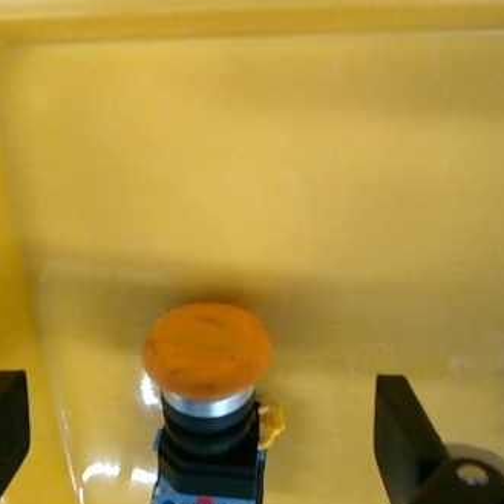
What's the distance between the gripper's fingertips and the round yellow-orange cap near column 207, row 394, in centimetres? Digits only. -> 0.5
